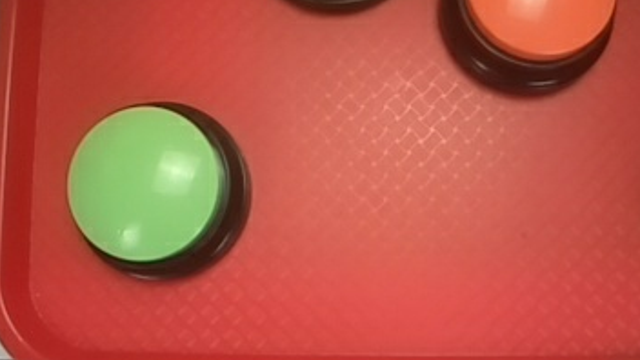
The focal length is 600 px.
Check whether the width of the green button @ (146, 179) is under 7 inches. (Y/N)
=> Y
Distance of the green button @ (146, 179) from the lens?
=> Estimated at 25.9 centimetres.
